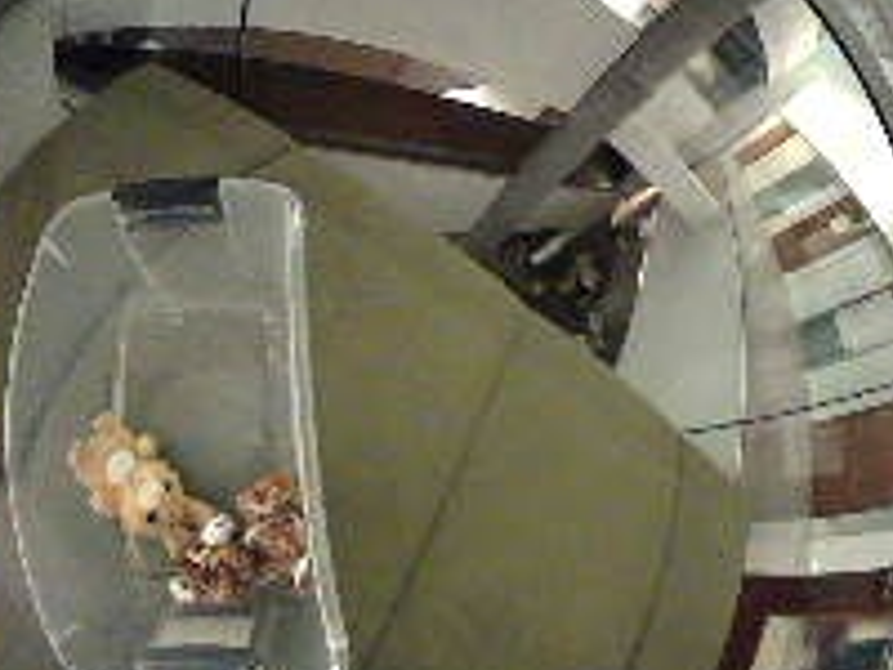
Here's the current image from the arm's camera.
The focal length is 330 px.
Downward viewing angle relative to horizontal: 59 degrees
